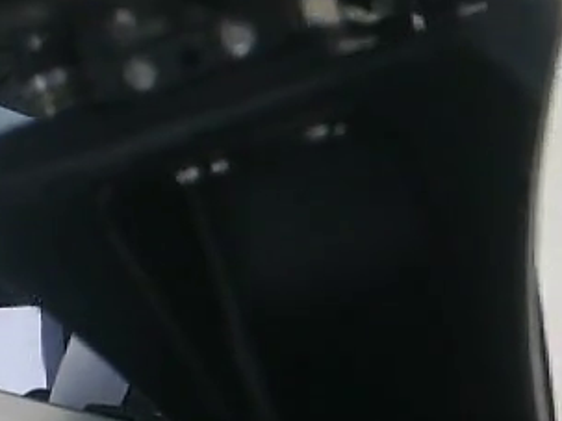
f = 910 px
Is point (x=377, y=262) more distant from the camera than 10 cm? Format: JSON

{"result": false}

From the camera's viewpoint, is point (x=60, y=410) closer in than point (x=277, y=332)? Format: JSON

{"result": false}

Tell me how far into the scene point (x=436, y=321) sits, measured from the camera. Report lengths in cm. Format: JSON

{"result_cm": 8.8}

